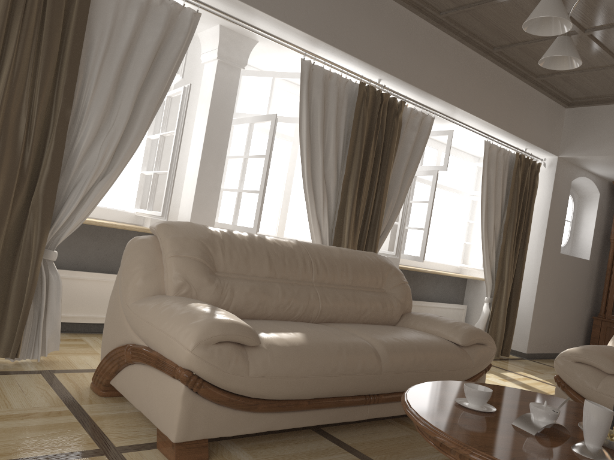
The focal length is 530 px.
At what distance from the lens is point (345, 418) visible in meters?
2.54

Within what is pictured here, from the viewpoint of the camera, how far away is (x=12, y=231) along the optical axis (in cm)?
278

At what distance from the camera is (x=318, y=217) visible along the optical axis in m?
4.12

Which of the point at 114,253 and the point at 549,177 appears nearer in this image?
the point at 114,253

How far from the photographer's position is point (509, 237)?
5626 millimetres

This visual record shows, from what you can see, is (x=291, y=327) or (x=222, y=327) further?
(x=291, y=327)

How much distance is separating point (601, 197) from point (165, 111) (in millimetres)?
5656

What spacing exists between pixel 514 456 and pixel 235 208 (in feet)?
9.83

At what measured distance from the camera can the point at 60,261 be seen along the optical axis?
363 cm

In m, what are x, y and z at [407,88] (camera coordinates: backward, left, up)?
(-4.47, -0.84, 1.19)

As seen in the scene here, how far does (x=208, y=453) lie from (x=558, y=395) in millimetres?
2188

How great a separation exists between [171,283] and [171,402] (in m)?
0.63

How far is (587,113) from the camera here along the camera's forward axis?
5801mm

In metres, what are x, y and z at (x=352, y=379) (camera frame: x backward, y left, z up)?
(-2.47, -0.21, -0.69)

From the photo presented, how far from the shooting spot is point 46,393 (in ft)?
8.12

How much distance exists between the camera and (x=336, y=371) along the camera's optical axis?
7.88 feet

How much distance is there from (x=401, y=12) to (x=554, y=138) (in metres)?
2.71

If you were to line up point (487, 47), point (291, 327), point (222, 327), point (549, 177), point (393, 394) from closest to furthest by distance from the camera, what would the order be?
point (222, 327) < point (291, 327) < point (393, 394) < point (487, 47) < point (549, 177)

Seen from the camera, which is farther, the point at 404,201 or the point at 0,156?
the point at 404,201

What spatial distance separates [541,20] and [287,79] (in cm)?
307

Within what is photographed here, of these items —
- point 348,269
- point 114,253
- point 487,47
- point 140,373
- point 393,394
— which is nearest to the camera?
point 140,373

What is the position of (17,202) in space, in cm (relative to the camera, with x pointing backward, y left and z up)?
(-276, 150, 14)

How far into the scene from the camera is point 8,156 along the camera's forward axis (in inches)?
105
